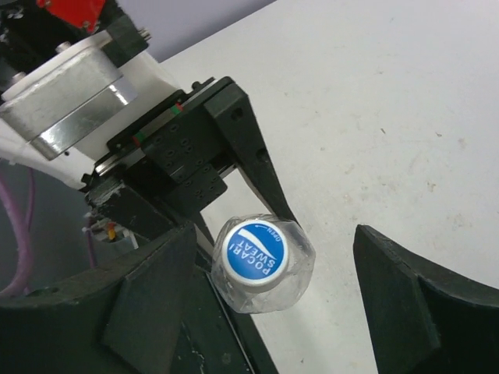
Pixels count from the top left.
true width of the little blue cap = 28 mm
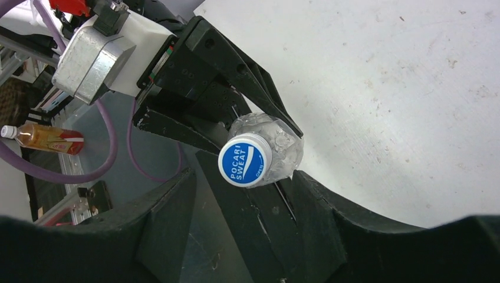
true width of the white cap @ [245, 156] = 29 mm
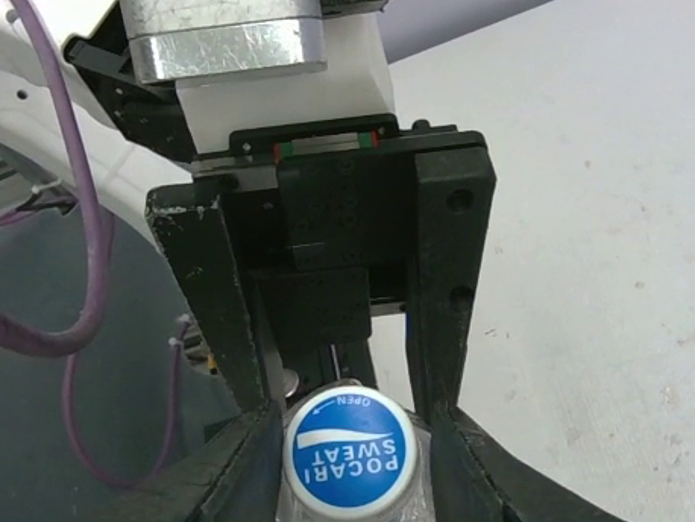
true width of the blue-and-white cap = 28 mm
